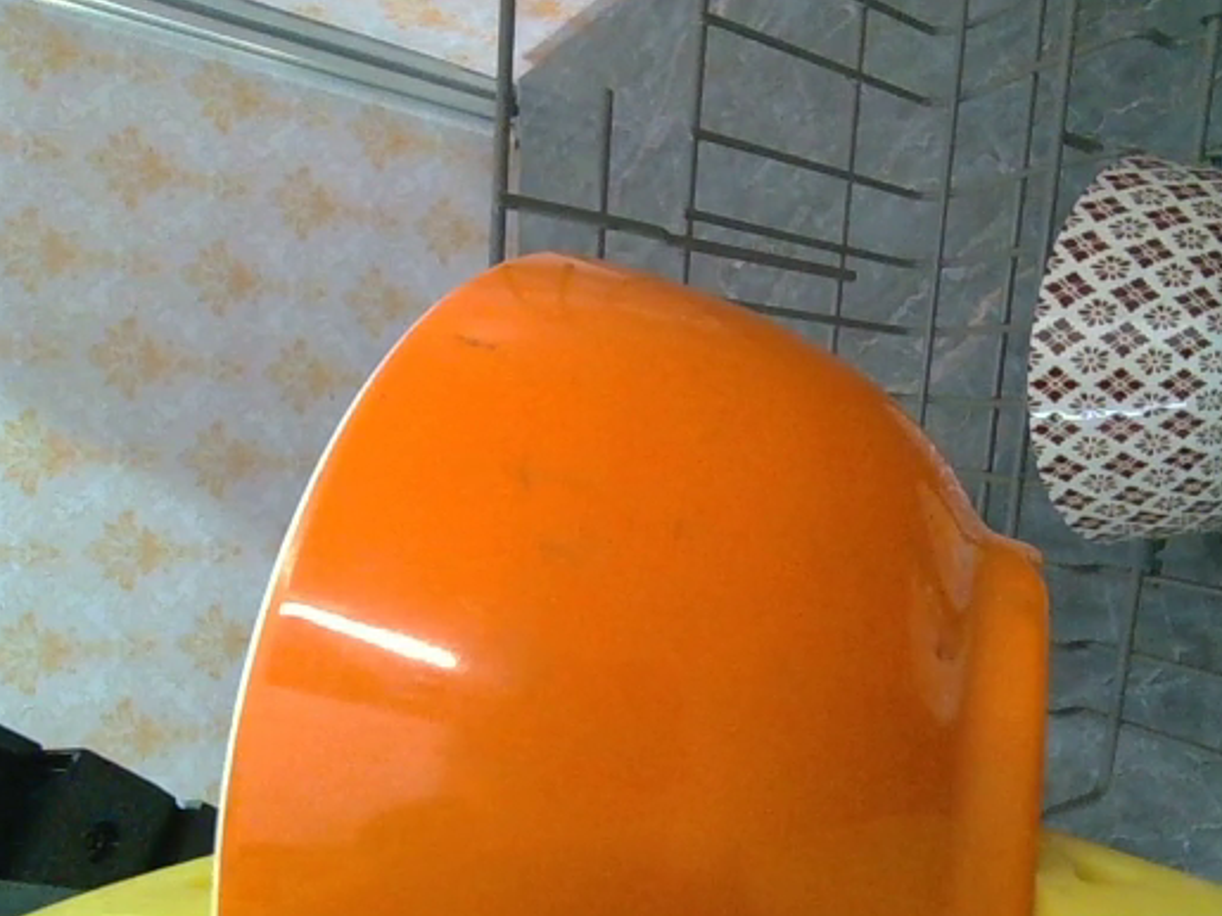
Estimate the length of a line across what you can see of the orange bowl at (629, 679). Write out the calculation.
True span: about 6.3 cm
Edges: (243, 679), (1045, 679)
Apparent span = 1045 - 243 = 802 px
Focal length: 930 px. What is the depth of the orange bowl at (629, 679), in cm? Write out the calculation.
Distance from the camera = focal length * true span / apparent span = 930 * 6.3 / 802 = 7.3 cm
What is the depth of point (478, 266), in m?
0.847
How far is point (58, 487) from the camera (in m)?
0.659
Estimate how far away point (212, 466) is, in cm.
72.0
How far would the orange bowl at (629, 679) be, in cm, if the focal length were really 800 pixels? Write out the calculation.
Distance from the camera = focal length * true span / apparent span = 800 * 6.3 / 802 = 6.3 cm
